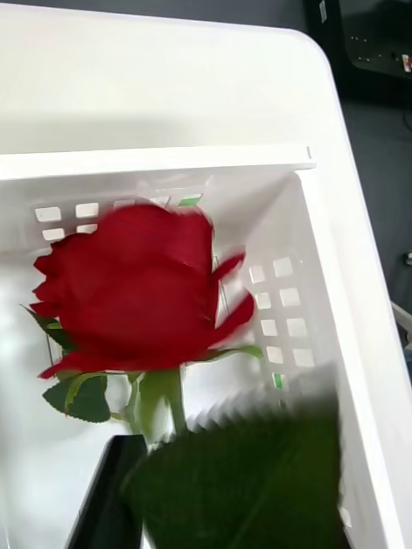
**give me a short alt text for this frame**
Red rose in a white basket

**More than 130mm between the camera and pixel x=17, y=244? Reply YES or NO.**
YES

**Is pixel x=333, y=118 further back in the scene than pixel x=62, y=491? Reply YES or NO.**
YES

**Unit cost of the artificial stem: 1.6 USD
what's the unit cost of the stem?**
1.6 USD

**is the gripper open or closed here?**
Can't tell from this view

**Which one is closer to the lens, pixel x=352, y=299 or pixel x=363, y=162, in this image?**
Pixel x=352, y=299

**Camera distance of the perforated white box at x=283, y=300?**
294mm

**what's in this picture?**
A blurry wrist-camera style view of a red flower with green leaves in a white plastic basket on a white surface, with a large dark green leaf close to the camera.

